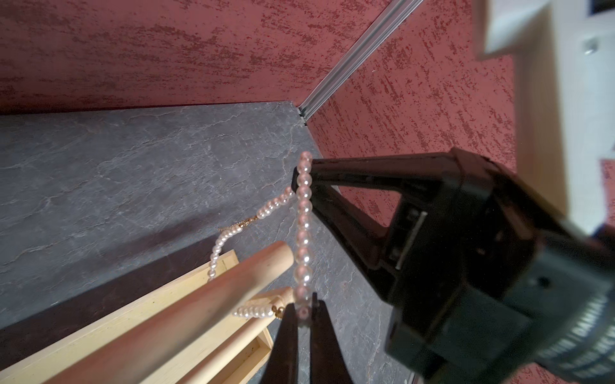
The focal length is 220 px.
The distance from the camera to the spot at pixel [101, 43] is 9.7 inches.
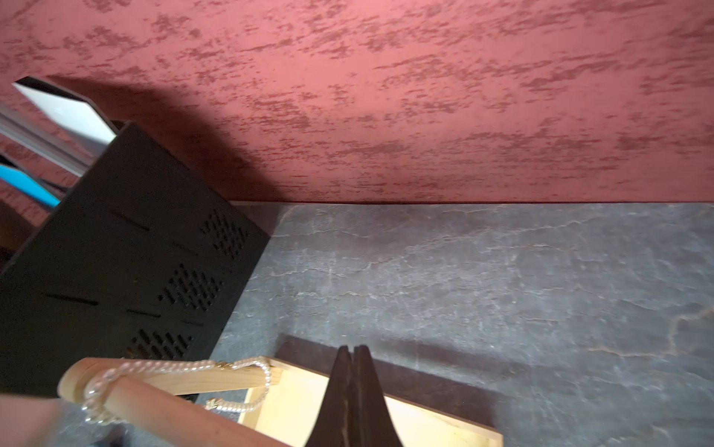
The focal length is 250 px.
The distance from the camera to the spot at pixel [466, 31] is 8.4 inches.
